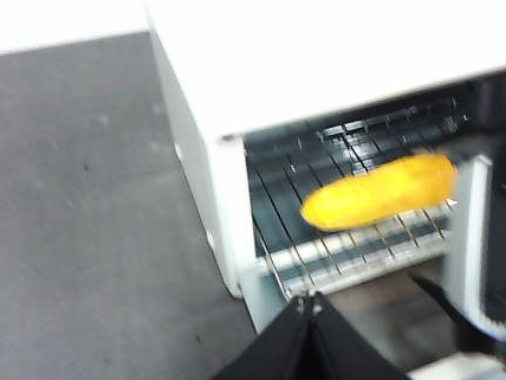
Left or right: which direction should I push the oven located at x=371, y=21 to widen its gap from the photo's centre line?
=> right
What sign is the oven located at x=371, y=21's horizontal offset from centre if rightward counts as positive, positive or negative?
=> positive
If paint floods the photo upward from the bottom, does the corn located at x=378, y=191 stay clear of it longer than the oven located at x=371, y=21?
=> no
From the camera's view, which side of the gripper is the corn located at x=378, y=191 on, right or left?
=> right
